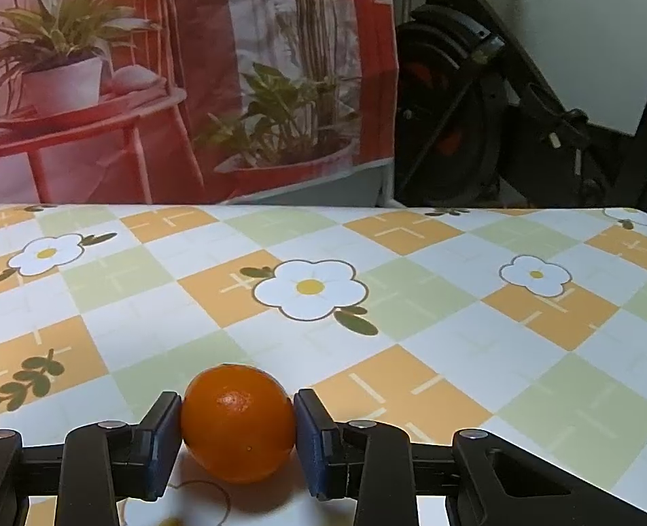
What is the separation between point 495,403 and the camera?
7.25 inches

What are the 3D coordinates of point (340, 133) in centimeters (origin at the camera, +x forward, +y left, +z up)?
(111.3, -4.4, 28.9)

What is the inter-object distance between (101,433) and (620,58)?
1247mm

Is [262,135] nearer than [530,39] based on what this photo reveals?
Yes

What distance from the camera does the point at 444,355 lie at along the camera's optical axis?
0.689 feet

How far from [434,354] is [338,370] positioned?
0.140 ft

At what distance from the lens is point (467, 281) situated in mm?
258

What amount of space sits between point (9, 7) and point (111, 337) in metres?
0.73

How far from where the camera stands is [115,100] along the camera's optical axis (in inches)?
32.06

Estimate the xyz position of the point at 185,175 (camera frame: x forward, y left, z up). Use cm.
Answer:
(95.6, 26.6, 17.2)

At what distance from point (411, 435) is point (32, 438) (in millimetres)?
146

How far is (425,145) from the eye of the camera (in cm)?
120.9

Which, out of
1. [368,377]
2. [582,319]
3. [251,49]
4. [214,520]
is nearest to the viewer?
[214,520]

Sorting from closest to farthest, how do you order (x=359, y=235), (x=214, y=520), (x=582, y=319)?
(x=214, y=520), (x=582, y=319), (x=359, y=235)

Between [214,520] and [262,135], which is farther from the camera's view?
[262,135]

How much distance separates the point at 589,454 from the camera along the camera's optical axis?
0.517ft

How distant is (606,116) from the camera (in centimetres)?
103.7

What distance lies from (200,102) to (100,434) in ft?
2.98

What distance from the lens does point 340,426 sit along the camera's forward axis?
0.356ft

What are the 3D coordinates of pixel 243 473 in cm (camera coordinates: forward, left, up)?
(13.3, 2.1, -5.9)

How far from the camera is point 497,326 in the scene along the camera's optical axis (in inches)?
8.85

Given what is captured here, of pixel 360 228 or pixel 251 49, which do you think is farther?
pixel 251 49

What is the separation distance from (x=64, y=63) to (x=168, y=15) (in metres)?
0.21
